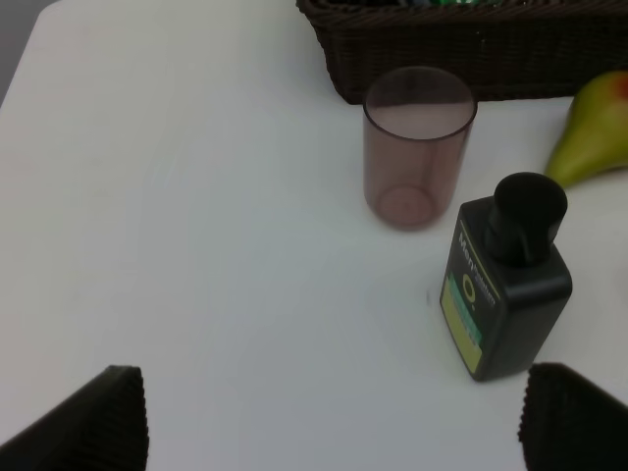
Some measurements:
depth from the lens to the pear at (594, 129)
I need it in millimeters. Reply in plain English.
I'd say 399 millimetres.
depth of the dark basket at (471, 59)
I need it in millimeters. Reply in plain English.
I'd say 436 millimetres.
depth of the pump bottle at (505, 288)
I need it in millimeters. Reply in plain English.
I'd say 269 millimetres.
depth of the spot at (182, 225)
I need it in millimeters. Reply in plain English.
I'd say 417 millimetres.
